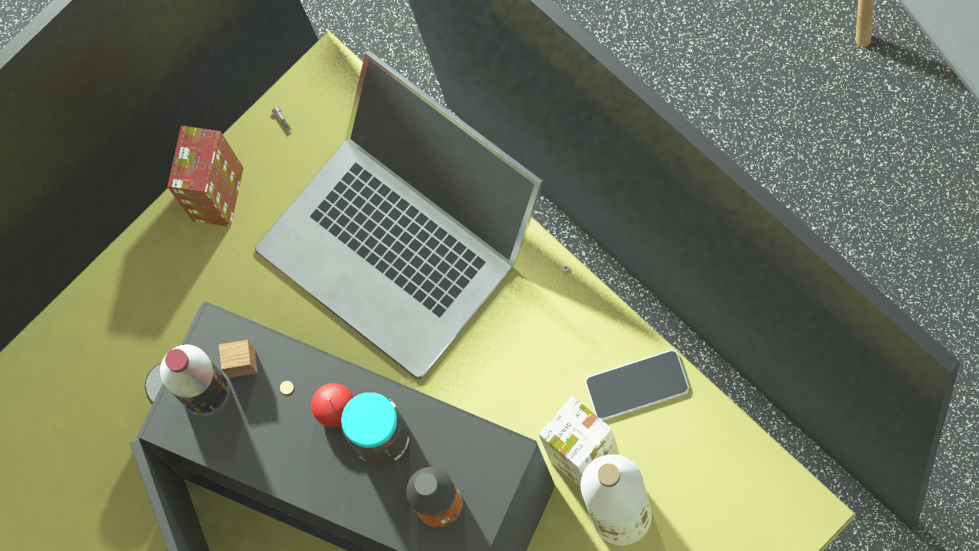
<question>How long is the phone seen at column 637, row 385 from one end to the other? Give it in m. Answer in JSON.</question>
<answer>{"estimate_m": 0.15}</answer>
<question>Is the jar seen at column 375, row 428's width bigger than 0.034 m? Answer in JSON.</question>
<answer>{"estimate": true}</answer>
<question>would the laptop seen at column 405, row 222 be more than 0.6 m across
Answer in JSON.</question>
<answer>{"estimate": false}</answer>
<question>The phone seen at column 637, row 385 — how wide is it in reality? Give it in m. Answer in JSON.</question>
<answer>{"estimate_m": 0.07}</answer>
